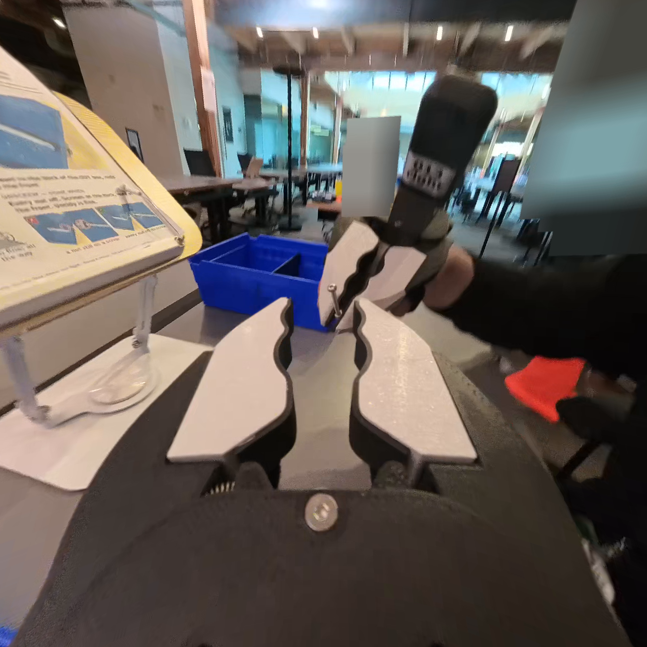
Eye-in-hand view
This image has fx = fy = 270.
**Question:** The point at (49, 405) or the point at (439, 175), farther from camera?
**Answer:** The point at (49, 405)

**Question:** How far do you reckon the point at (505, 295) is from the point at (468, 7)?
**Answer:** About 4463 millimeters

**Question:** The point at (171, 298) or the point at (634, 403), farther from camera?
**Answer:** The point at (171, 298)

